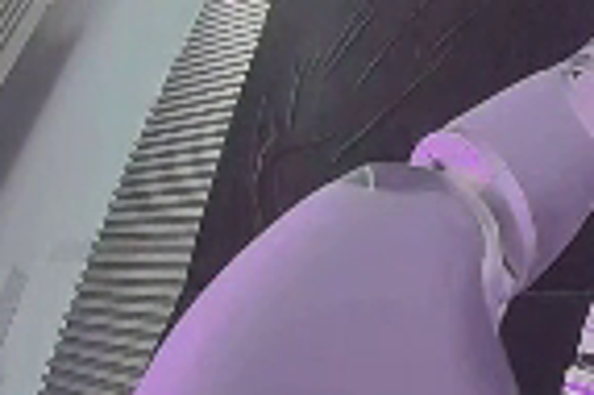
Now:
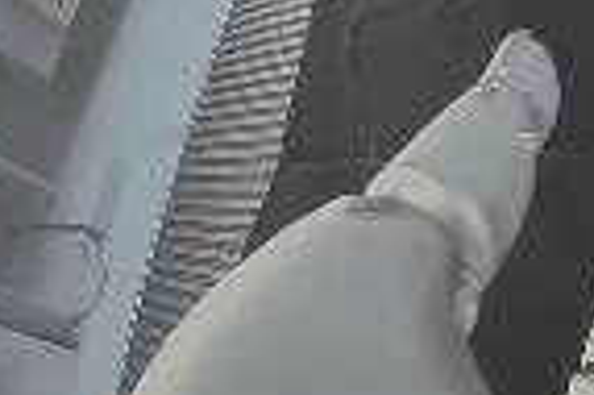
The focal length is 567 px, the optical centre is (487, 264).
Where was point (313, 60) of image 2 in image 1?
[223, 188]
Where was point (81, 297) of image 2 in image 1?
out of view
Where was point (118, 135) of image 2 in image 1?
[21, 242]
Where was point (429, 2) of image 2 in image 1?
[336, 145]
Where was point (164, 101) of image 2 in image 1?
[70, 214]
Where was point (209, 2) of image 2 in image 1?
[122, 120]
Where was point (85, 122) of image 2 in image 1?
out of view
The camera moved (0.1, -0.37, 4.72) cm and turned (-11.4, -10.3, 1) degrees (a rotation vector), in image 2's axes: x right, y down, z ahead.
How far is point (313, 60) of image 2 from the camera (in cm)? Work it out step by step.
In image 1: (223, 188)
Lens distortion: too large to triangulate
Estimated depth ≈ 128.5 cm
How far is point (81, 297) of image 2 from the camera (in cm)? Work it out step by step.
In image 1: out of view, so can't triangulate
Estimated depth ≈ 164.0 cm
